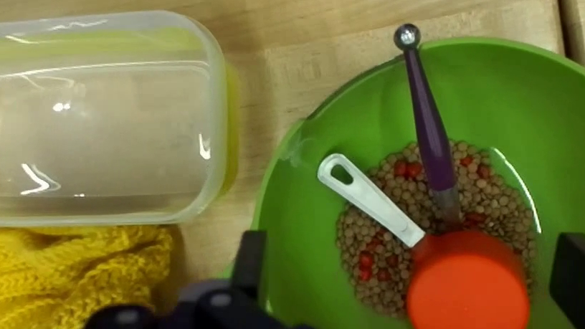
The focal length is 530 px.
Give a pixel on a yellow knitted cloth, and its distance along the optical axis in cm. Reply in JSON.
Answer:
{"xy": [50, 312], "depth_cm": 32.0}

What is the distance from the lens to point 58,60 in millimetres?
369

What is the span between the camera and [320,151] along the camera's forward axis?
0.289 metres

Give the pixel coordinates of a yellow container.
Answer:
[207, 119]

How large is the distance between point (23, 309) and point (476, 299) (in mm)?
277

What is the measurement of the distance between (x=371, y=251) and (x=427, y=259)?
0.192 ft

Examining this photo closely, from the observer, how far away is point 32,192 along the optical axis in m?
0.376

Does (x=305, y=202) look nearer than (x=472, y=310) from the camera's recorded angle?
No

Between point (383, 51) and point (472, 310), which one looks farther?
point (383, 51)

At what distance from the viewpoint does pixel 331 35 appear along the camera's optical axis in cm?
33.6

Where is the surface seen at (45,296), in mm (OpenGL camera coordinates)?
(-159, -85, -342)

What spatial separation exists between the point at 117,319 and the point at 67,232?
0.735 feet

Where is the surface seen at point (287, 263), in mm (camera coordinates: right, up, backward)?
(-3, -53, -277)

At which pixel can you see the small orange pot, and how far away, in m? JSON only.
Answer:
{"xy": [469, 304], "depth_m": 0.243}

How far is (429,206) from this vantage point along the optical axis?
0.303 m

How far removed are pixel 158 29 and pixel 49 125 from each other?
12.6 centimetres

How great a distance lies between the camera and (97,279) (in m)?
0.307

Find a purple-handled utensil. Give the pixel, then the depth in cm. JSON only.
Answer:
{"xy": [429, 126], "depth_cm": 24.6}

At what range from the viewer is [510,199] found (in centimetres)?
29.6

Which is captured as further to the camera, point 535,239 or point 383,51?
point 383,51

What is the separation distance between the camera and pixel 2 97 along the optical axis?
382mm
